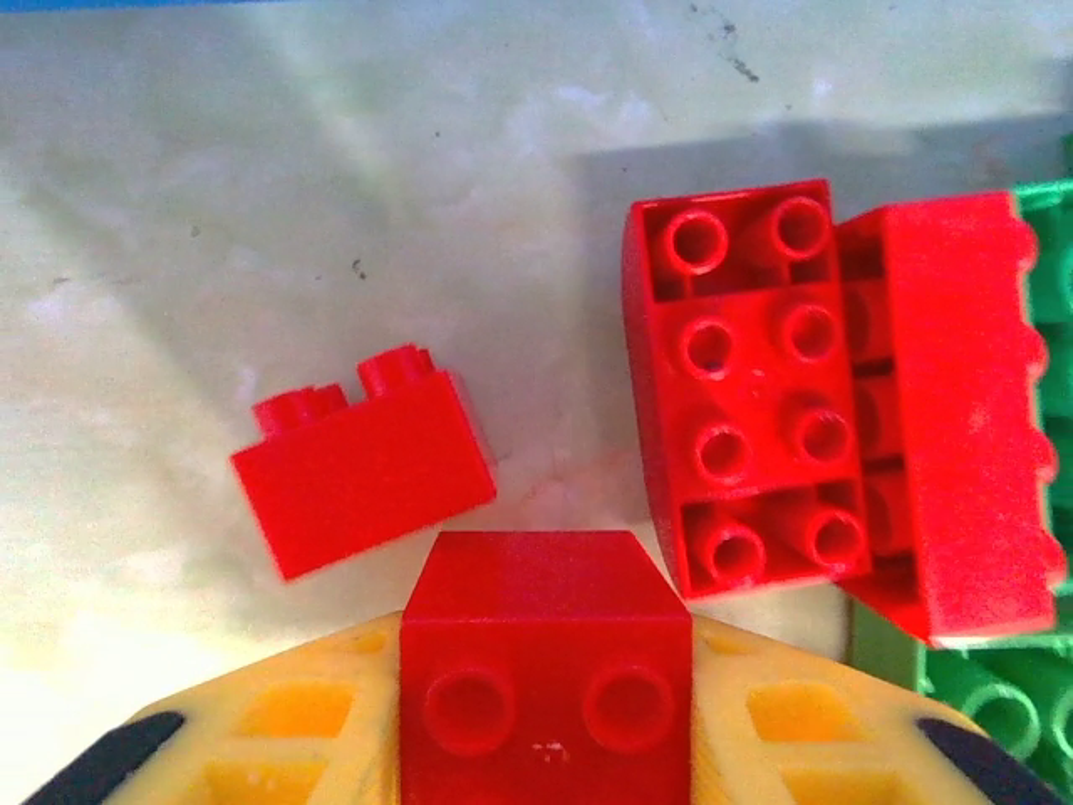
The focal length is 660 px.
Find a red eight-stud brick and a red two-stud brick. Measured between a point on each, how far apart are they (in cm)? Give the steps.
Red eight-stud brick: pixel (756, 428), depth ≈ 10.2 cm
Red two-stud brick: pixel (361, 470), depth ≈ 9.1 cm
Offset in the image plane ≈ 5.9 cm
Depth offset = 10.2 - 9.1 = 1.1 cm
Straight-line distance = sqrt(offset in the image plane^2 + depth offset^2) = sqrt(5.9^2 + 1.1^2) = 6.0 cm
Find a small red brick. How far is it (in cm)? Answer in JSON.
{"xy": [545, 629], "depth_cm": 6.9}
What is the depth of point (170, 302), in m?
0.116
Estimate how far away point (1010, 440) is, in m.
0.093
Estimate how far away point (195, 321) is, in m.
0.116
